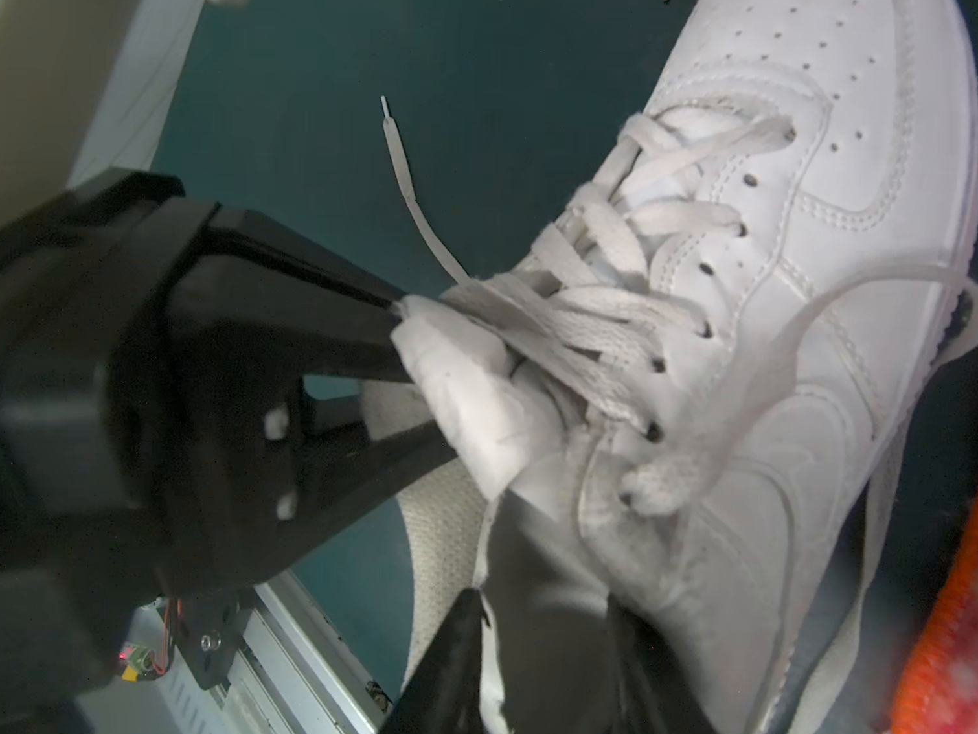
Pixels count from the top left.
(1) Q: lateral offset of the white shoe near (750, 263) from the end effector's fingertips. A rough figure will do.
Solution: 0.05 metres to the right
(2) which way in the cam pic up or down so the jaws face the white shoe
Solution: up
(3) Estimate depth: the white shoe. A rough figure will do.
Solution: 0.10 metres
